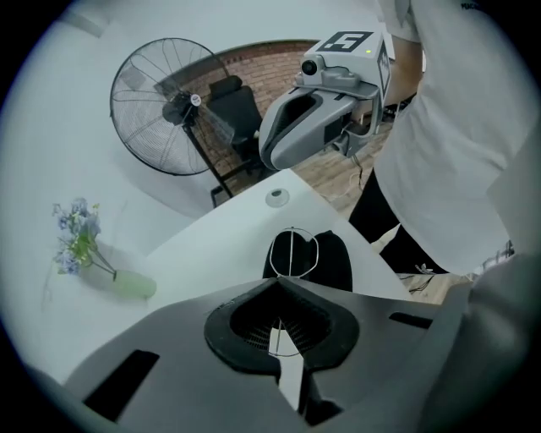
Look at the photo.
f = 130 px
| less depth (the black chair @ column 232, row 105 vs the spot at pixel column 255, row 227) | The spot at pixel column 255, row 227. |
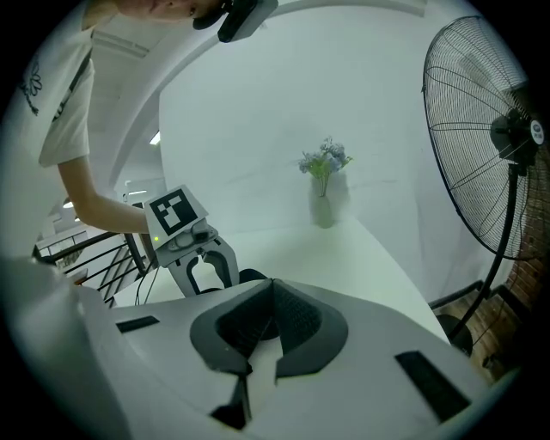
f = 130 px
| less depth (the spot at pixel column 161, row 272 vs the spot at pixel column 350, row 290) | The spot at pixel column 350, row 290. |
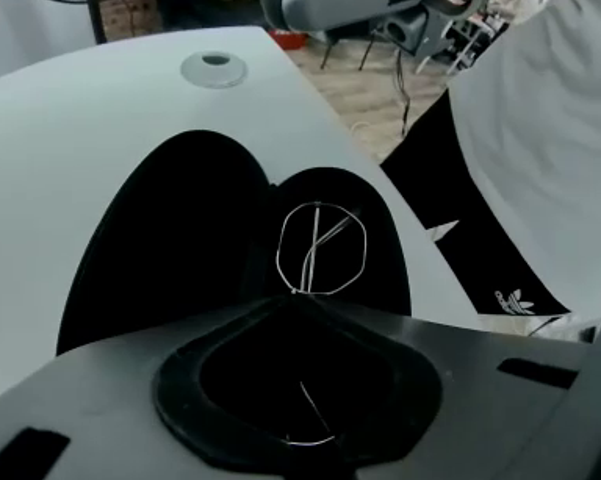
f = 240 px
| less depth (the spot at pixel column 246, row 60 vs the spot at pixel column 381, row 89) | The spot at pixel column 246, row 60. |
